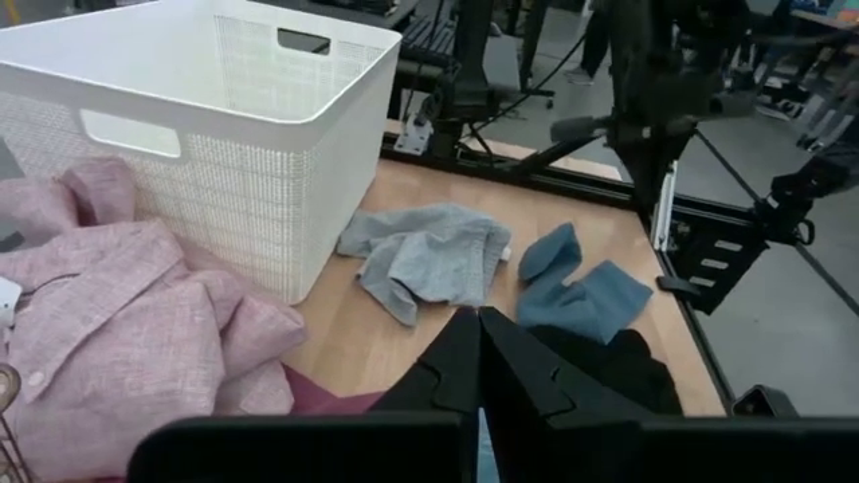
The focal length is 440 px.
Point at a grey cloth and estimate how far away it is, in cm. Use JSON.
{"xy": [430, 262], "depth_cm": 50.7}
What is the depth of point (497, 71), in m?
1.10
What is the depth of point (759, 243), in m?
0.77
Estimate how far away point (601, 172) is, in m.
0.87
